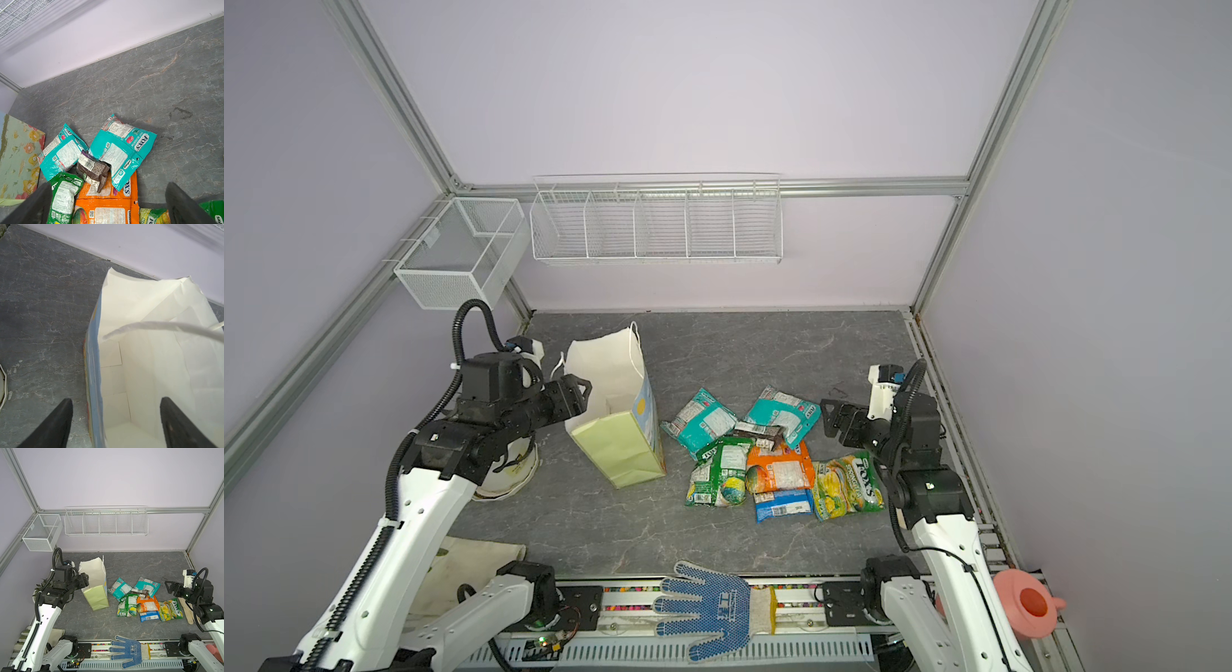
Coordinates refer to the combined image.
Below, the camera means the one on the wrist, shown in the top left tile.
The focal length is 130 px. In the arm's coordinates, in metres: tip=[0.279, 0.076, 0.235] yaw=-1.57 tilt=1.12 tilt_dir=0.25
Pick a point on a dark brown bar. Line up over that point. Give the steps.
Dark brown bar: at (92, 170)
Where the gripper would land: (158, 202)
Offset right in the picture: about -0.124 m
Offset up in the picture: about 0.060 m
Picture right, in the arm's axes = (cos(yaw), sin(yaw)) = (cos(-1.57), sin(-1.57)) = (0.001, -1.000)
Picture up, in the arm's axes = (-sin(yaw), cos(yaw)) = (1.000, 0.001)
Move = offset right * picture right + offset up * picture up = -0.124 * (0.001, -1.000) + 0.060 * (1.000, 0.001) = (0.060, 0.124) m
Target = tip + move = (0.279, 0.076) + (0.060, 0.124) = (0.339, 0.200) m
Distance to move = sqrt(0.060^2 + 0.124^2) = 0.138 m
Lined up to begin with (within 0.02 m)? 0.138 >= 0.02, so no
